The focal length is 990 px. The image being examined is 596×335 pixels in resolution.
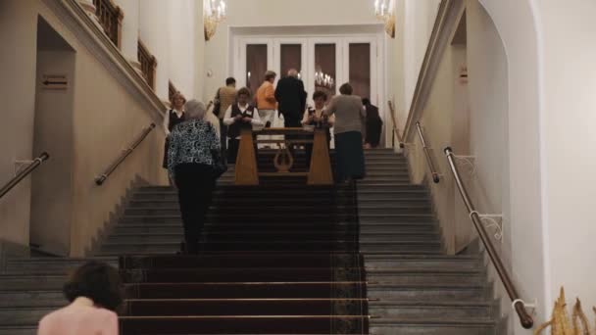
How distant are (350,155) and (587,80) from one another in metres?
6.16

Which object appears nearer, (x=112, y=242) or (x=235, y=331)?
(x=235, y=331)

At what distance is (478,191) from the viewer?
9.27 metres

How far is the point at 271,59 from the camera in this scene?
20.7 metres

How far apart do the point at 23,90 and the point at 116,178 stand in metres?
2.84

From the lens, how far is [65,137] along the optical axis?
10672 mm

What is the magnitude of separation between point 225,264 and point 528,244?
3.16m

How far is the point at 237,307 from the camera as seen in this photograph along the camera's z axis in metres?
8.04

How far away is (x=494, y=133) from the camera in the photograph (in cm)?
867

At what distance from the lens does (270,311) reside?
26.3 feet

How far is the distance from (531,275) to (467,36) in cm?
365

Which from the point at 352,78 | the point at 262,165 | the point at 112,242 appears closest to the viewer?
the point at 112,242

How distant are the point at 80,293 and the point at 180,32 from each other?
14.9 m

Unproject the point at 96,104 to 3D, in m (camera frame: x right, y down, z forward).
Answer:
(-2.35, -0.74, 11.58)

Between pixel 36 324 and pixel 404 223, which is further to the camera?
pixel 404 223

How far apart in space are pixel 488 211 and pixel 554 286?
2475mm

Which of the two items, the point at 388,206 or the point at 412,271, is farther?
the point at 388,206

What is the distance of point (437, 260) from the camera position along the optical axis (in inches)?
353

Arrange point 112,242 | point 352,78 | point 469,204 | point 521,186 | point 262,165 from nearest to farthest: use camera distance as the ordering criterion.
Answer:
point 521,186, point 469,204, point 112,242, point 262,165, point 352,78

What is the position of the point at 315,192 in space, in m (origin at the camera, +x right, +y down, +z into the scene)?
(0.21, 0.31, 12.17)

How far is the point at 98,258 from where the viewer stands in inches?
389

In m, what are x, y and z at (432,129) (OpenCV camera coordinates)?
(1.69, -0.47, 12.45)

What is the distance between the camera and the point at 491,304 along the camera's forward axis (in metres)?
8.00
